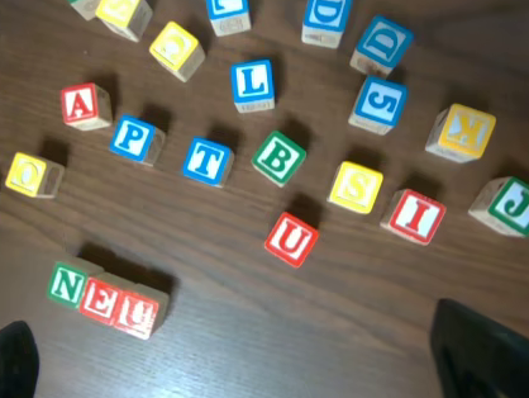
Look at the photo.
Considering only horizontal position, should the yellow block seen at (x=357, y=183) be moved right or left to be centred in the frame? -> left
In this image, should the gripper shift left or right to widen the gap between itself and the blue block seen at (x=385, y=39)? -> left
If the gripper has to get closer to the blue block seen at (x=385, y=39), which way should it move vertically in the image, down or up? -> up
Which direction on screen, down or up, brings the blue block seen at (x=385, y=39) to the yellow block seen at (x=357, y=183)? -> down
